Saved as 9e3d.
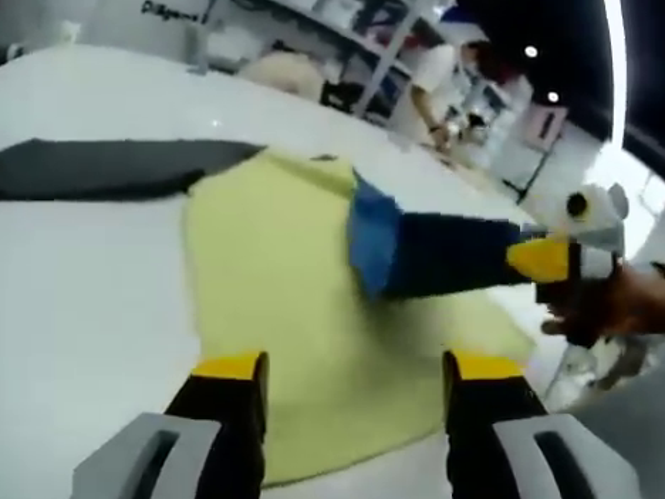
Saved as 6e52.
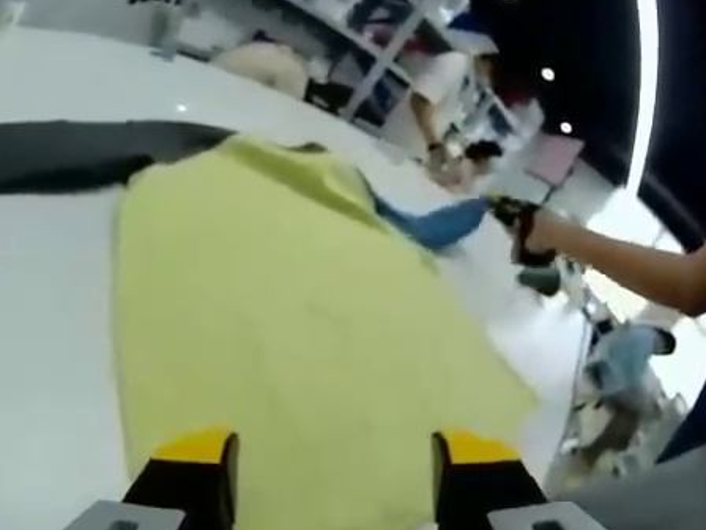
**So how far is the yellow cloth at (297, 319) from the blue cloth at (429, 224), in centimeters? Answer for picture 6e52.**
~37.2 cm

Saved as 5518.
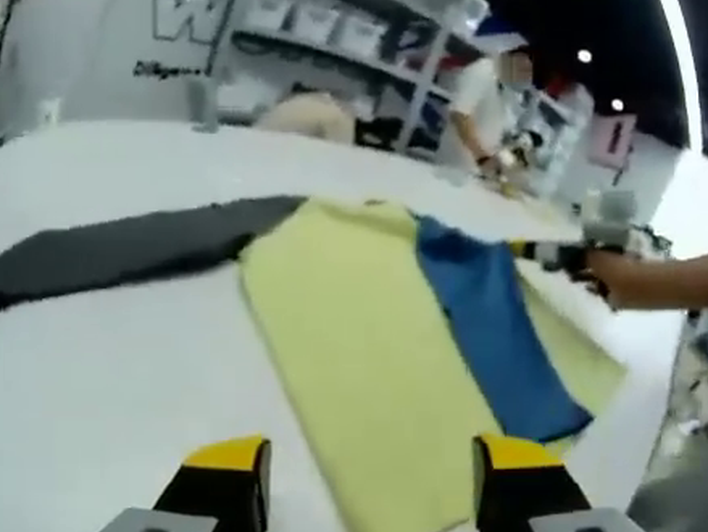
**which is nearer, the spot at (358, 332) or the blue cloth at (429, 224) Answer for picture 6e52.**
The spot at (358, 332)

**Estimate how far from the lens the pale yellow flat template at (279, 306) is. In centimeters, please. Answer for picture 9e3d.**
~21.6 cm

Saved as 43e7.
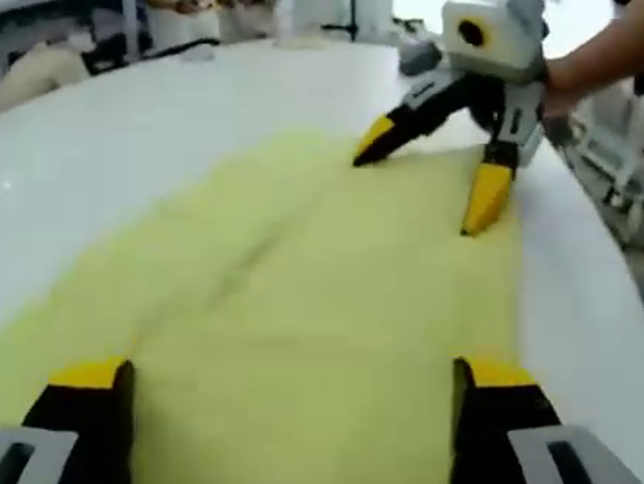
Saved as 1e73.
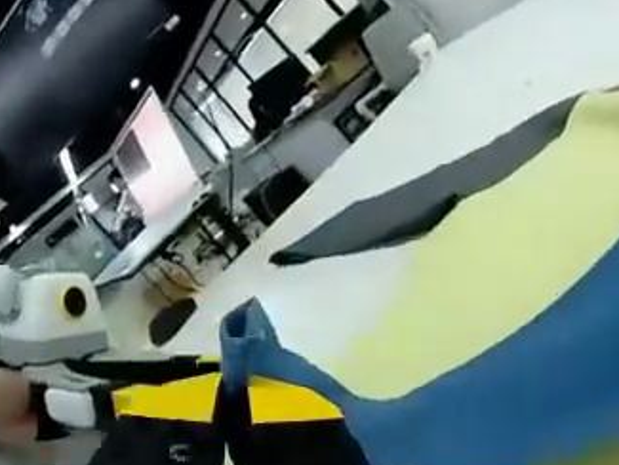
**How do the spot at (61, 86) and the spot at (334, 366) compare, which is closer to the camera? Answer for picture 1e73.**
The spot at (334, 366)

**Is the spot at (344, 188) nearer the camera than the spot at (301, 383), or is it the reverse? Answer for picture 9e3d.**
The spot at (301, 383)

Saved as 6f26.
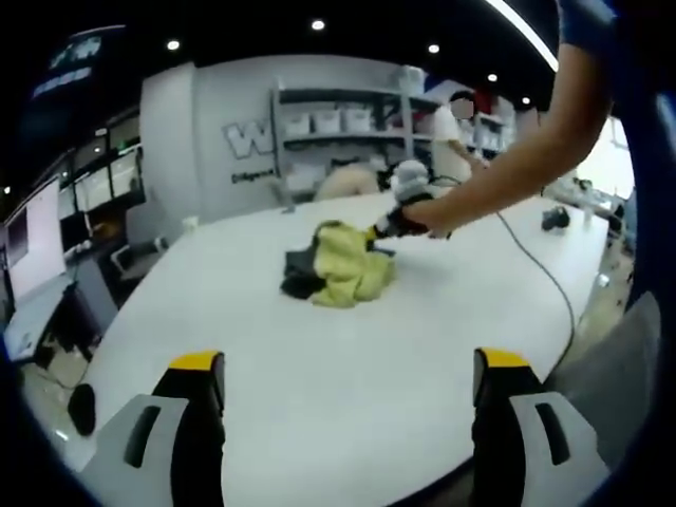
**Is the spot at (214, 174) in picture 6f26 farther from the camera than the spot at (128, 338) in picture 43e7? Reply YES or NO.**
YES

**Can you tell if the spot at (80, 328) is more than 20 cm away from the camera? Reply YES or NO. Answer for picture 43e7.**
NO

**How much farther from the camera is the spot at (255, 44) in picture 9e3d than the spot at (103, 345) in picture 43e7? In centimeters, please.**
189.6 cm

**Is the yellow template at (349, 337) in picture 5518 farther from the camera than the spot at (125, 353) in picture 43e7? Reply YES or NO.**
YES

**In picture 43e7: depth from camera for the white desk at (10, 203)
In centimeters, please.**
~14.0 cm

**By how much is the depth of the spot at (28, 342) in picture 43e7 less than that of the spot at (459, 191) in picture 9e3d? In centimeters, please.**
94.5 cm

